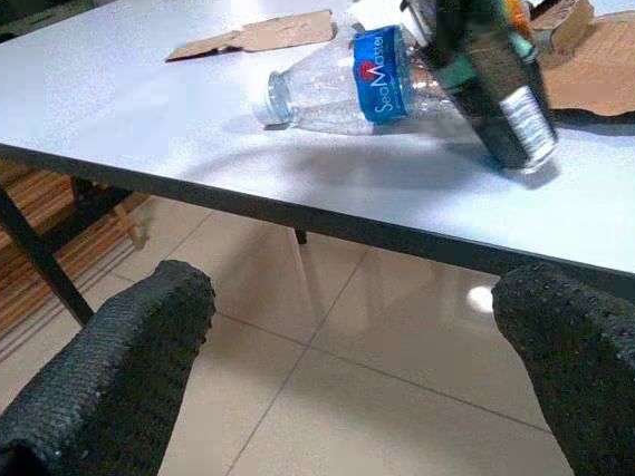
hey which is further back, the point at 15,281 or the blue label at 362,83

The point at 15,281.

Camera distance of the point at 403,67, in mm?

235 millimetres.

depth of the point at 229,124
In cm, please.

29.9 centimetres.

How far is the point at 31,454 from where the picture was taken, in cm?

5.3 centimetres.

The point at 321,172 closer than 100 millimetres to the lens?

No.

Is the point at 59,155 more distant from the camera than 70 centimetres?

No.

